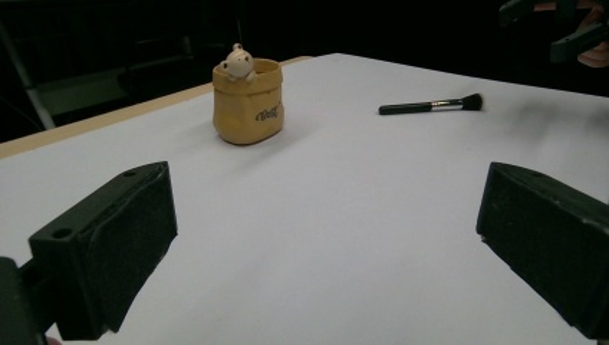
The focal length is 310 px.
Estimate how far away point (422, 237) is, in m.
0.23
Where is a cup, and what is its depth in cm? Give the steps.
Position in the image: (247, 102)
Endpoints: (248, 52), (248, 144)
Span in pixels = 144 - 52 = 92 px
Real span ≈ 9.7 cm
Distance from the camera = focal length · real span / span in pixels = 310 · 9.7 / 92 = 32.7 cm
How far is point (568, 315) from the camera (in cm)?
6.8
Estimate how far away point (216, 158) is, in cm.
32.9
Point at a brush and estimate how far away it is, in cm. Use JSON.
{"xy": [430, 105], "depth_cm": 42.6}
